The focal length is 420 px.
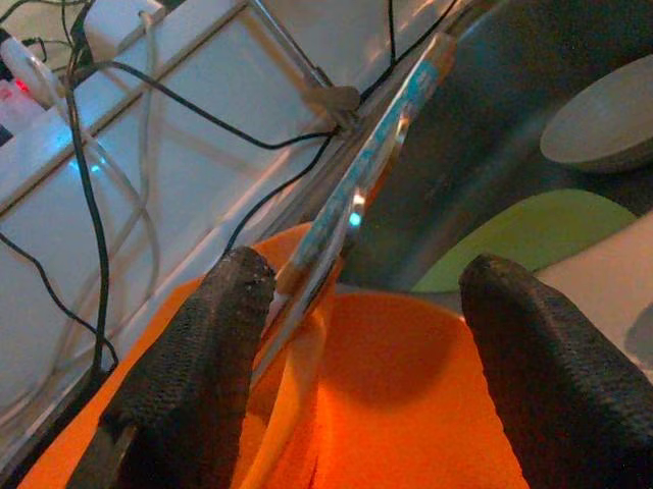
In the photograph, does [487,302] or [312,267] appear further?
[312,267]

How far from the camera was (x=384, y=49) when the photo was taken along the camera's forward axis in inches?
23.86

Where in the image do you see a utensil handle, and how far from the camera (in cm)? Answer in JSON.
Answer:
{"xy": [393, 131], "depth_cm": 11.9}

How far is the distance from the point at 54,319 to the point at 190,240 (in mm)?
155

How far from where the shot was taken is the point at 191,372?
0.208 ft

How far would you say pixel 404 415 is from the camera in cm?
15.3

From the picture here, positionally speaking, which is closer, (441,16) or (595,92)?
(595,92)

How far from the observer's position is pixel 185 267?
18.84 inches

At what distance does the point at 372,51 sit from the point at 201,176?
316 millimetres

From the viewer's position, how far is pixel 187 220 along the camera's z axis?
0.482 meters

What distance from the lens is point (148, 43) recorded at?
425 millimetres

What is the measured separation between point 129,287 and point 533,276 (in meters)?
0.453

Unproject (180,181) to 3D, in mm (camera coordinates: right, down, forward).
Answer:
(-169, -73, 472)

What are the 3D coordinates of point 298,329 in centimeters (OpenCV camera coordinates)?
(-0.9, 2.4, 12.1)

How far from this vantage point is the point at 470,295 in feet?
0.325

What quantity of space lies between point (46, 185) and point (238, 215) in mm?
196

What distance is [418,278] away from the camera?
482 mm
